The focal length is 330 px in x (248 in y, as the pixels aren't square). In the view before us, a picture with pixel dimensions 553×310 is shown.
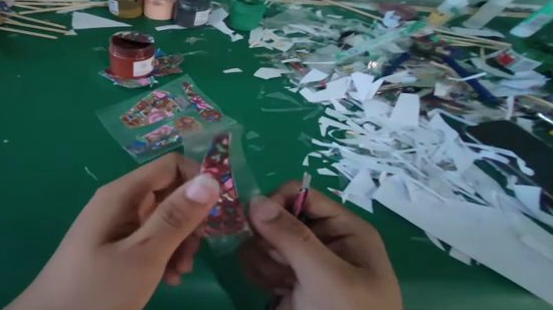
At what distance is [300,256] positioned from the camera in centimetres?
16.5

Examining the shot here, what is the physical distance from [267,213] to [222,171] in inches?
1.44

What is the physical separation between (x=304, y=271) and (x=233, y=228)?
0.126ft

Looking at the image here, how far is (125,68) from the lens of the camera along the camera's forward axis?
339 millimetres

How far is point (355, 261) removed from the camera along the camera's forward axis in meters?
0.182

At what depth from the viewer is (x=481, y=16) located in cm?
66.7

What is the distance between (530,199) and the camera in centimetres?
39.7

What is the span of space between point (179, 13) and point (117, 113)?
0.258m

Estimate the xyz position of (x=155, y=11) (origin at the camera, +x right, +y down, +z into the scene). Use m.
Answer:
(-0.174, -0.291, 0.441)

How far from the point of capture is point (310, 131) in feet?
1.267

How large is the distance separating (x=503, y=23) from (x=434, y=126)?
0.492m

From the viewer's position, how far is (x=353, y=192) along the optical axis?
1.139 ft

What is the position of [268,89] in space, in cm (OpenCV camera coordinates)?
(-0.9, -10.6, 41.2)

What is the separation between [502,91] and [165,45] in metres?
0.438

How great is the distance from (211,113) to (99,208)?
23.2 centimetres

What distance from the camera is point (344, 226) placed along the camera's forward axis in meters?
0.194

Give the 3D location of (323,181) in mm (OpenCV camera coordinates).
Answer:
(39, 32, 347)

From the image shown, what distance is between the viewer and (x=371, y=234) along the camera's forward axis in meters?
0.196
